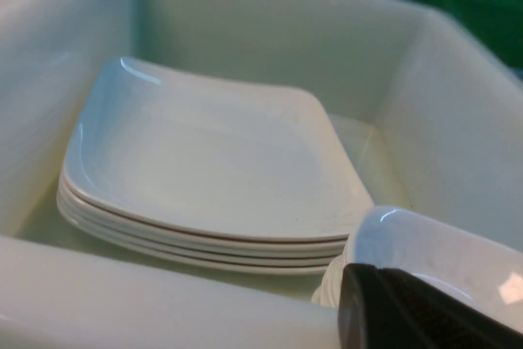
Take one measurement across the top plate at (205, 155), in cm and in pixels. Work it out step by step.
Physical span ≈ 24.0 cm
Edges: (74, 129), (360, 182)
Span in the image = sqrt((360 - 74)^2 + (182 - 129)^2) = 291 px
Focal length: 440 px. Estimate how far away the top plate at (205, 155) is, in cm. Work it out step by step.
Depth = focal length * physical span / span in the image = 440 * 24.0 / 291 = 36.3 cm
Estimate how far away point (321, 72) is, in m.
0.544
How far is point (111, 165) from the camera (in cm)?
34.1
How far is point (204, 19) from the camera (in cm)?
52.0
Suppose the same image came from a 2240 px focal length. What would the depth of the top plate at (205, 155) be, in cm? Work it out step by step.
Depth = focal length * physical span / span in the image = 2240 * 24.0 / 291 = 184.7 cm
